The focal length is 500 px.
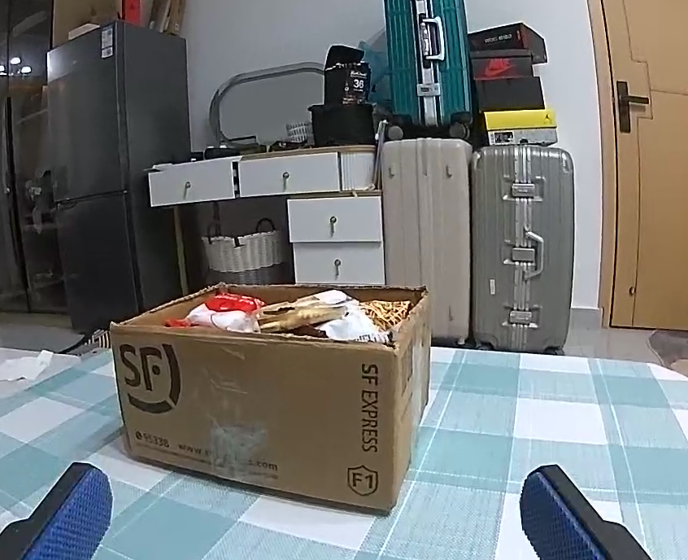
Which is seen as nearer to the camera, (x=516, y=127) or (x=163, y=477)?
(x=163, y=477)

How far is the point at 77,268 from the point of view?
240.3 cm

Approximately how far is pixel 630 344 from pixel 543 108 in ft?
3.531

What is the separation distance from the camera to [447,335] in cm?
189.6

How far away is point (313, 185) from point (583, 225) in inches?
48.97

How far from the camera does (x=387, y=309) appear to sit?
0.382 metres

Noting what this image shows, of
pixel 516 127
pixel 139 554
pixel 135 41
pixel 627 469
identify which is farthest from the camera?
pixel 135 41

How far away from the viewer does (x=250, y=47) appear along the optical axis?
236.0cm

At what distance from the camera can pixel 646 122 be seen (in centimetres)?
195.6

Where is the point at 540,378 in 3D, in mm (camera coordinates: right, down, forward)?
(201, 96, 473)

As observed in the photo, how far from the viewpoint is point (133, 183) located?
218.7cm

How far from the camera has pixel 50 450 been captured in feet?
1.201

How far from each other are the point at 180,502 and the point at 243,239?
73.42 inches

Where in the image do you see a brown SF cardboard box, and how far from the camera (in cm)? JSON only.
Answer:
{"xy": [270, 396], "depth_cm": 29.5}

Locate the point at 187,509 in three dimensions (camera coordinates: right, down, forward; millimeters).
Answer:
(-102, 150, 291)

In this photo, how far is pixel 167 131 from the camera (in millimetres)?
2359

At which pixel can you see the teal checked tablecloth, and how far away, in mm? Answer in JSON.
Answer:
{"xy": [495, 460], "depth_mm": 334}

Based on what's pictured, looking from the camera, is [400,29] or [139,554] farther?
[400,29]

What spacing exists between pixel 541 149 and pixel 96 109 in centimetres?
200.6
